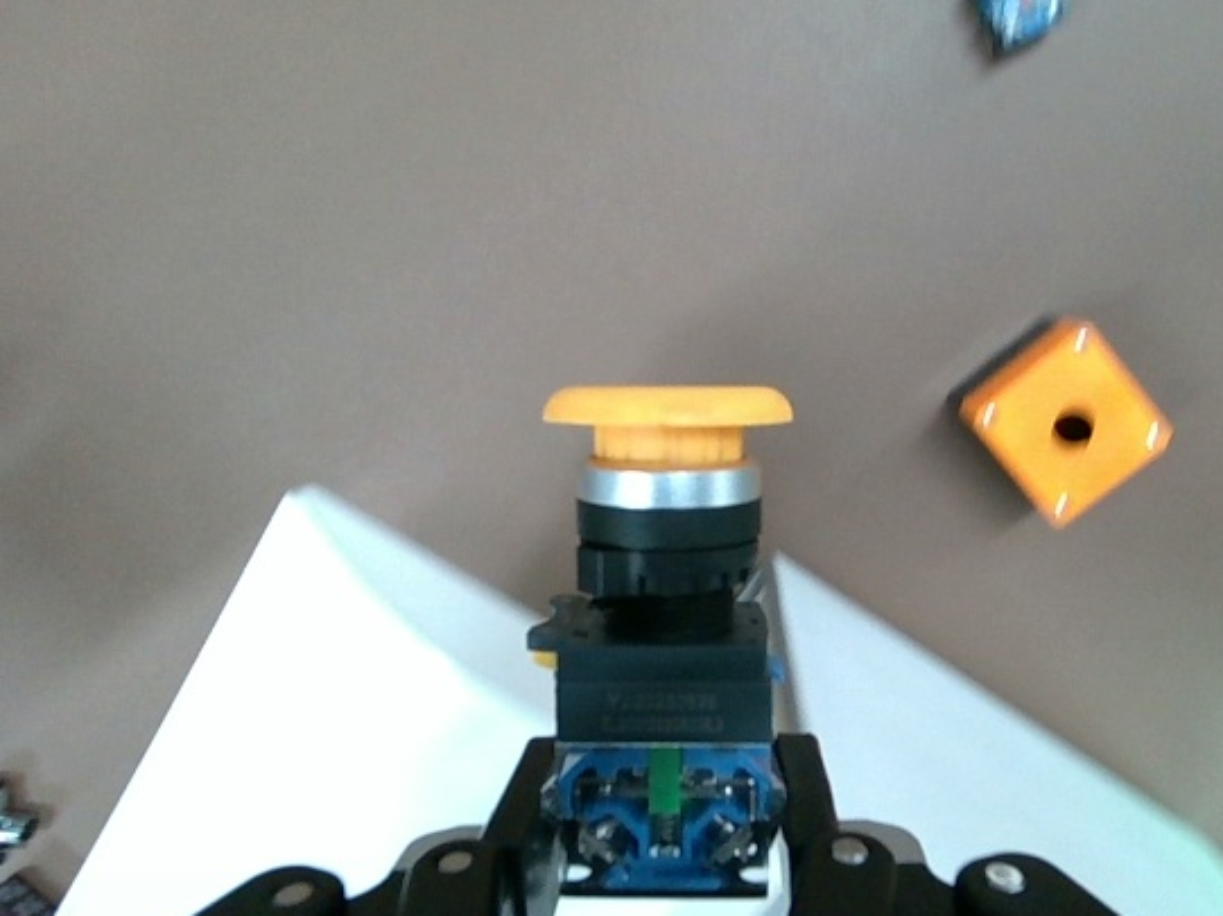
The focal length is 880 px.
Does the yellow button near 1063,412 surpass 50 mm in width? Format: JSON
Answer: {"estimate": true}
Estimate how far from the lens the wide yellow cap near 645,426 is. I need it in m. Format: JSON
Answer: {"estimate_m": 0.139}
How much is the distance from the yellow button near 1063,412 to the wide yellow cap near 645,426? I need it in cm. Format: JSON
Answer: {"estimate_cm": 36.0}
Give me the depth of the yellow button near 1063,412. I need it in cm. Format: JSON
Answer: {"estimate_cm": 44.8}
